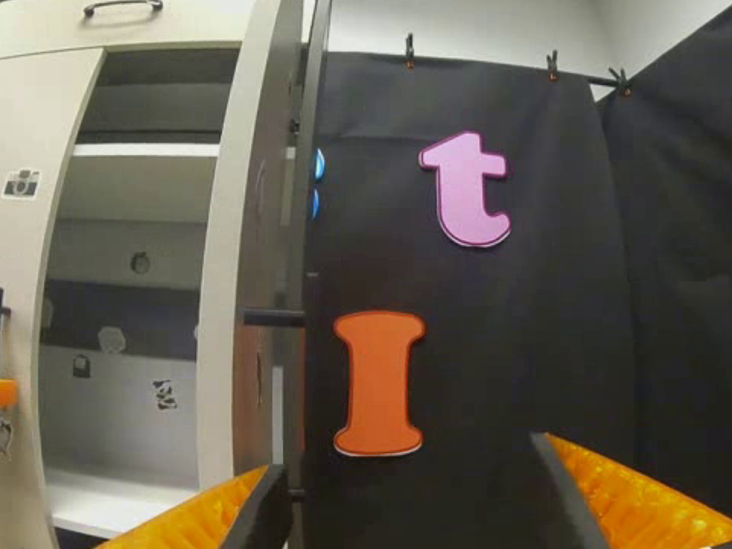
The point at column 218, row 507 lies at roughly 120 mm from the camera.
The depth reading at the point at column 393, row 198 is 1024 mm.
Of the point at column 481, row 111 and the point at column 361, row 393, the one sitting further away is the point at column 481, row 111.
